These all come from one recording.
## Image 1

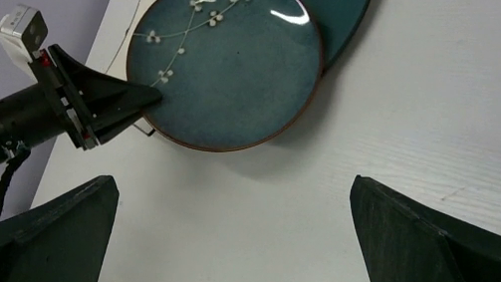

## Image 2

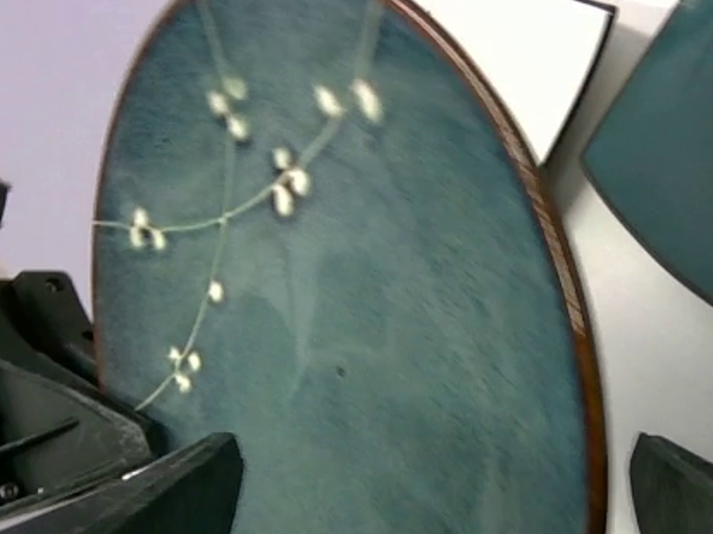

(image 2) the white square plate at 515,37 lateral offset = 0.050 metres right
